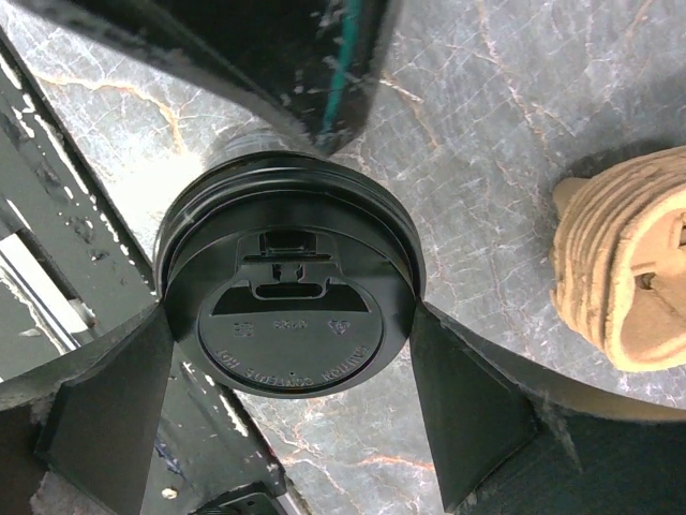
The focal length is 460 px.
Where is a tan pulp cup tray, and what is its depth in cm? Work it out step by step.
Position in the image: (664, 317)
Edges: (652, 153), (652, 369)
Span in the image = 369 - 153 = 216 px
Real span ≈ 11.1 cm
Depth = focal length × real span / span in the image = 460 × 11.1 / 216 = 23.6 cm
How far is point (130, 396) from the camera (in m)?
0.107
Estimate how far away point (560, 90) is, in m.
0.250
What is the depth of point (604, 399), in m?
0.074
